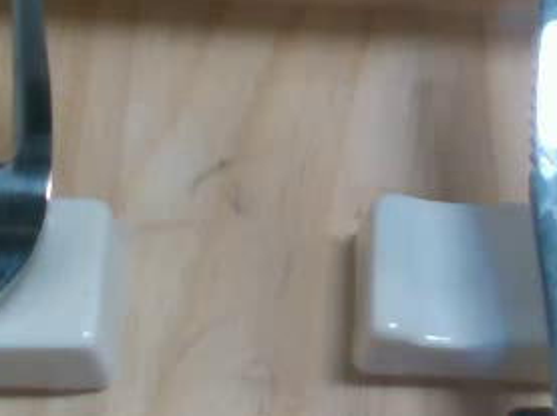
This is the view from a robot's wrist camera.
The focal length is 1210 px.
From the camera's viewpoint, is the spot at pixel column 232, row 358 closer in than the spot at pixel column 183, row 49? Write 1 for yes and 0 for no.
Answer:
1
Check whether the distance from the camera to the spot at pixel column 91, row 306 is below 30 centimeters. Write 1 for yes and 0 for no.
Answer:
1
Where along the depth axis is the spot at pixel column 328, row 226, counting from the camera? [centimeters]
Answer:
24.7 centimeters
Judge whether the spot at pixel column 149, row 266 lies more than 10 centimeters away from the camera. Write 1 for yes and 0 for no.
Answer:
1
